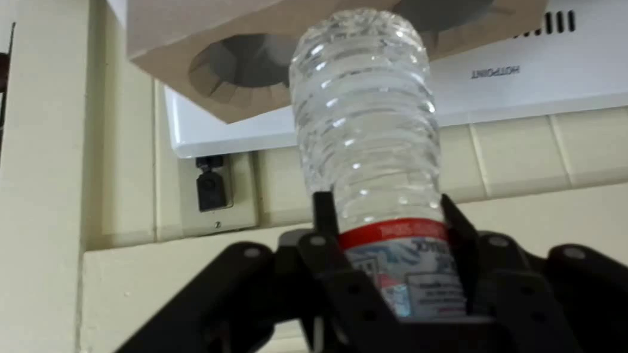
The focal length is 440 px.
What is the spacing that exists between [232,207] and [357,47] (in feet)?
0.94

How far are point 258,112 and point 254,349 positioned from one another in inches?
8.66

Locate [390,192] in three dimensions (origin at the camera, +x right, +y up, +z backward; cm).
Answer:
(2.5, -0.5, -14.4)

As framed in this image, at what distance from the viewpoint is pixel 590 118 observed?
45.8 centimetres

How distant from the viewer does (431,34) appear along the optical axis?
0.808ft

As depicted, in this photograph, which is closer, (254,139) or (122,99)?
(254,139)

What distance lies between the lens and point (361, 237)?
5.35 inches

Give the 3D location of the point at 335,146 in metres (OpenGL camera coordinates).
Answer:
(0.008, 0.011, -0.158)

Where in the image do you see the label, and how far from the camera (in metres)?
(409, 268), 0.128 metres

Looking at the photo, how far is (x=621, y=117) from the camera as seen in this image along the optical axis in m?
0.46

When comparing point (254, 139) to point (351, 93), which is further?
point (254, 139)

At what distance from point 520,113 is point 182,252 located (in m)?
0.35

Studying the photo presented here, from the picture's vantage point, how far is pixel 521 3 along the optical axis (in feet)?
0.75

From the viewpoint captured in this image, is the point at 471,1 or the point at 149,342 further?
the point at 471,1

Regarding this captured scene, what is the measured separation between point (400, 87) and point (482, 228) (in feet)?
0.99

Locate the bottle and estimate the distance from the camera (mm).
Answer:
(367,119), 156 mm

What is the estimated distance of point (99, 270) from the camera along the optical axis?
1.328ft

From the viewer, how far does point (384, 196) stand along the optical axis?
14.3 centimetres

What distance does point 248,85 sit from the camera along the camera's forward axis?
28.7cm
